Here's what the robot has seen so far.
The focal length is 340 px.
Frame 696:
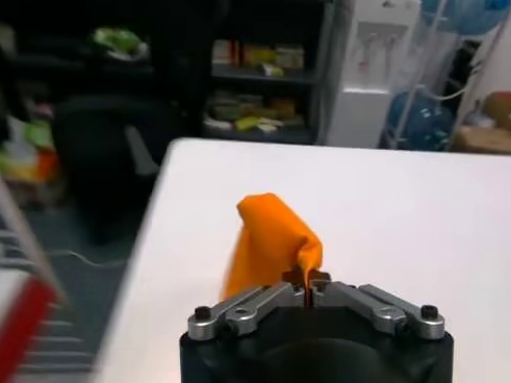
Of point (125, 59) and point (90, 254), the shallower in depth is point (90, 254).
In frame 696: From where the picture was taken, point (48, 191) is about 4.9 ft away.
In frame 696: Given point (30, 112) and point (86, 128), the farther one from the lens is point (30, 112).
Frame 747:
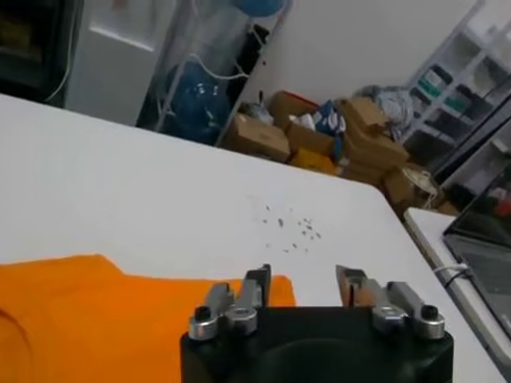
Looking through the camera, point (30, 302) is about 0.9 ft away.
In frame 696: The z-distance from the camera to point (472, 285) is 1.4 ft.
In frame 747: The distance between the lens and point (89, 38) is 4.5 ft.
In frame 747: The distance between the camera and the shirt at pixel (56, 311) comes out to 1.0 ft.
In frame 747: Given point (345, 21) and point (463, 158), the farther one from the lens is point (463, 158).
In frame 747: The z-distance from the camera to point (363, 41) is 6.9 ft.
